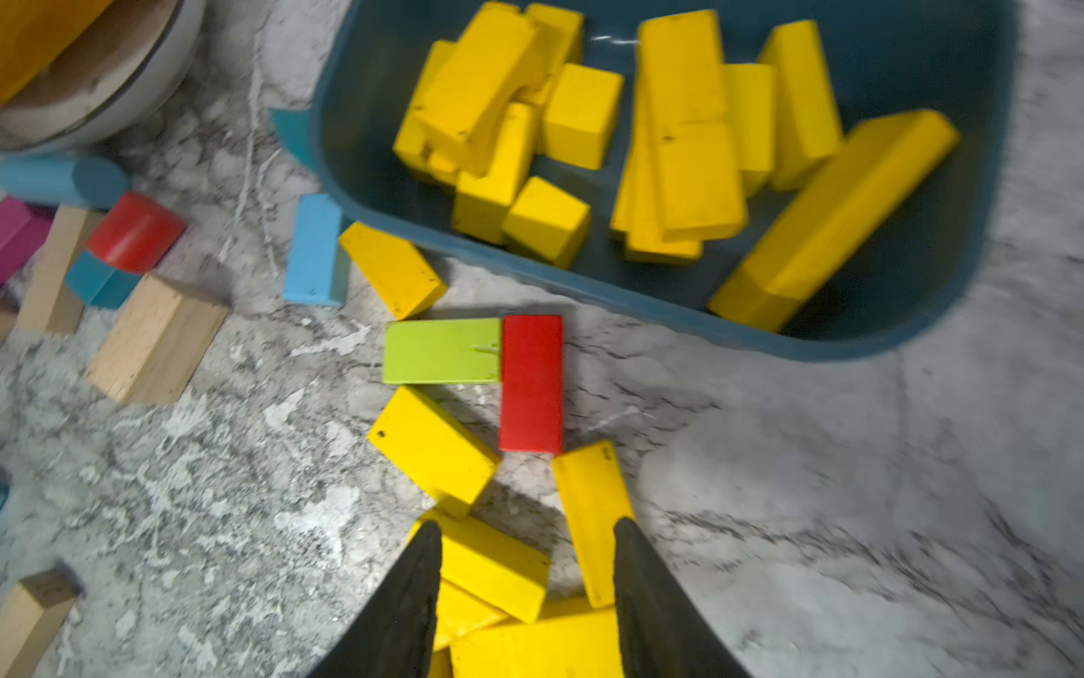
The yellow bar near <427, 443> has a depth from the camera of 182 mm.
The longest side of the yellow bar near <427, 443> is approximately 60 mm.
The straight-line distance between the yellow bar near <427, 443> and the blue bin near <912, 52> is 258 mm.
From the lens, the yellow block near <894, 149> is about 133 mm away.
